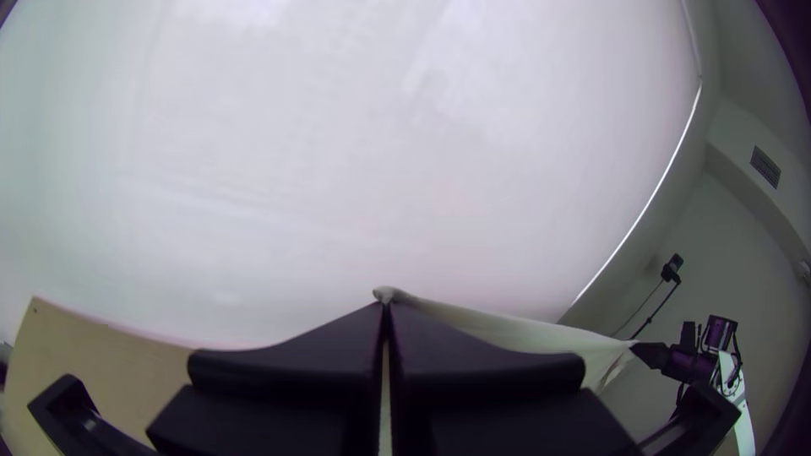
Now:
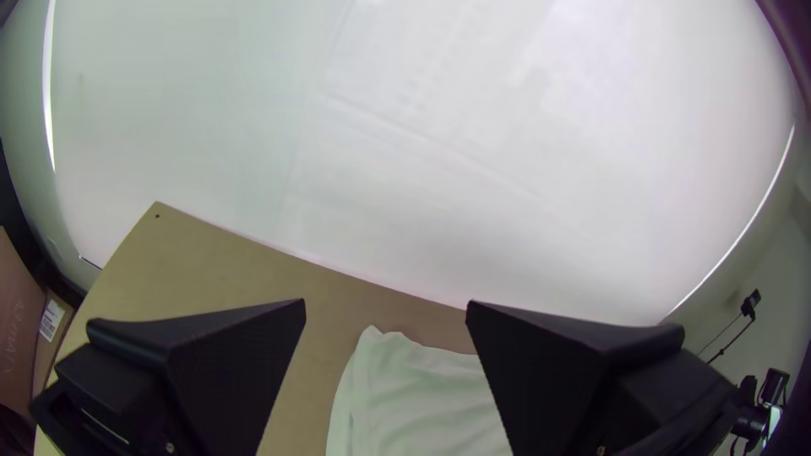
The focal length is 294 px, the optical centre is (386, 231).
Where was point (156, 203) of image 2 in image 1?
[33, 298]
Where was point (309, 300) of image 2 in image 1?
[150, 372]
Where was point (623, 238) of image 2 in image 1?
[467, 261]
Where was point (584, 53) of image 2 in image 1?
[341, 82]
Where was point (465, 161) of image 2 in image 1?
[235, 233]
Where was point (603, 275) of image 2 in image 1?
[458, 299]
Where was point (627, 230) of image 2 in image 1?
[470, 253]
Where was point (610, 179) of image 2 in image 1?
[421, 210]
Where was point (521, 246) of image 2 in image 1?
[334, 296]
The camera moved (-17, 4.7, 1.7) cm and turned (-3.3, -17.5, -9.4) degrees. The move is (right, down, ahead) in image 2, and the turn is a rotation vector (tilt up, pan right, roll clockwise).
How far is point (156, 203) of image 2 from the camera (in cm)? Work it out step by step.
Match in image 1: (33, 298)
Lens distortion: too large to triangulate
Depth by eye ≈ 34.8 cm
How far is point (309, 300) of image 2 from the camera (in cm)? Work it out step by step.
Match in image 1: (150, 372)
Lens distortion: too large to triangulate
Depth by eye ≈ 37.2 cm
